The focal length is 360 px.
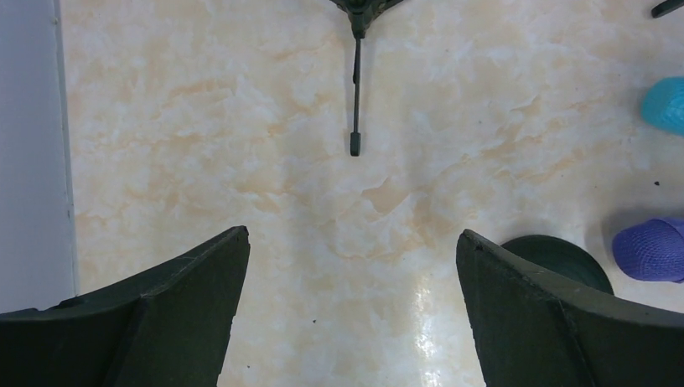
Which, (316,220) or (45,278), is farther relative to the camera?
(45,278)

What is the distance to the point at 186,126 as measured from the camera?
0.367 meters

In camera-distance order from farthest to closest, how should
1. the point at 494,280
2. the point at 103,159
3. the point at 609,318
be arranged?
the point at 103,159 → the point at 494,280 → the point at 609,318

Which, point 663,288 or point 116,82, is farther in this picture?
point 116,82

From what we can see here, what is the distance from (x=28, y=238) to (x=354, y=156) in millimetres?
356

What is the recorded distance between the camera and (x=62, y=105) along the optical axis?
396mm

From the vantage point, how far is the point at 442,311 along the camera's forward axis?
31.8 cm

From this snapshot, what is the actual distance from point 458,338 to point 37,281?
1.413 feet

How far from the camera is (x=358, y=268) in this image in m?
0.331

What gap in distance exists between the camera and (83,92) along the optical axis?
1.275 ft

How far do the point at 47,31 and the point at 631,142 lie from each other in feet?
1.974

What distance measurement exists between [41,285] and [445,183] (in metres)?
0.429

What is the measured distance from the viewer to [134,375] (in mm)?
74

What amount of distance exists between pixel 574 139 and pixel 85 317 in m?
0.352

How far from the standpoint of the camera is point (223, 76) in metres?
0.363

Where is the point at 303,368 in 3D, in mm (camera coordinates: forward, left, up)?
(336, 36, -163)

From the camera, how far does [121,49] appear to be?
0.384 m

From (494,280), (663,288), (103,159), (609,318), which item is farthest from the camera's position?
(103,159)

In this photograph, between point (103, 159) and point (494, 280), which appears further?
point (103, 159)

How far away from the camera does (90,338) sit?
6.1cm

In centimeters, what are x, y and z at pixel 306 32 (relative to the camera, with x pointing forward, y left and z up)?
(35.1, 3.4, 15.7)

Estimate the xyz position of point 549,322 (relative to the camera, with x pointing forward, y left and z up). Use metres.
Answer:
(0.078, -0.045, -0.028)

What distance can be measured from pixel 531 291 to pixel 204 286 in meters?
0.089
